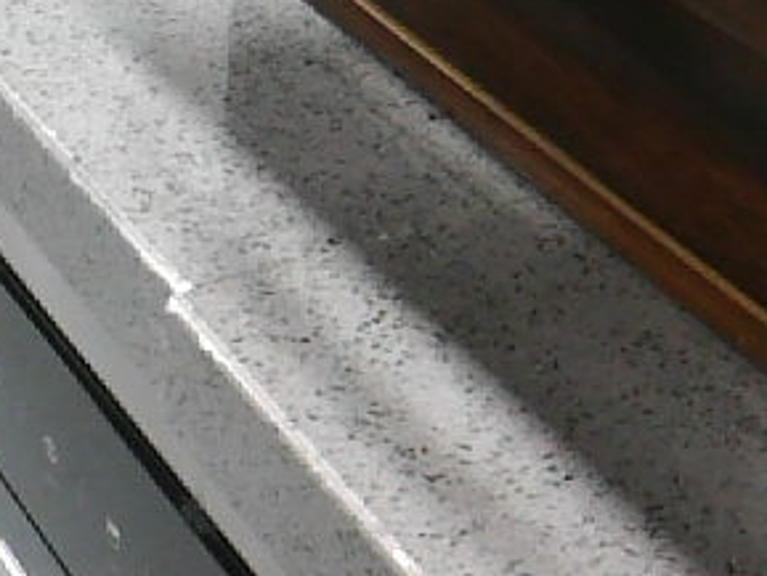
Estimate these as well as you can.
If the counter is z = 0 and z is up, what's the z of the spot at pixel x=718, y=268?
Relative to the counter, the height of the spot at pixel x=718, y=268 is 1.7 centimeters.

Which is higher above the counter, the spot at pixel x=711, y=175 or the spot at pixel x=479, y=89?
Of the spot at pixel x=711, y=175 and the spot at pixel x=479, y=89, the spot at pixel x=711, y=175 is higher.

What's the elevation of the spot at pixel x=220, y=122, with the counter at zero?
Relative to the counter, the height of the spot at pixel x=220, y=122 is 0.0 centimeters.

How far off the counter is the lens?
The lens's height over the counter is 19.8 centimeters.

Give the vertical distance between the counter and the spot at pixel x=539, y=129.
Relative to the counter, the height of the spot at pixel x=539, y=129 is 1.7 centimeters.

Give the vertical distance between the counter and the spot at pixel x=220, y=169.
The spot at pixel x=220, y=169 is 0.0 centimeters above the counter.

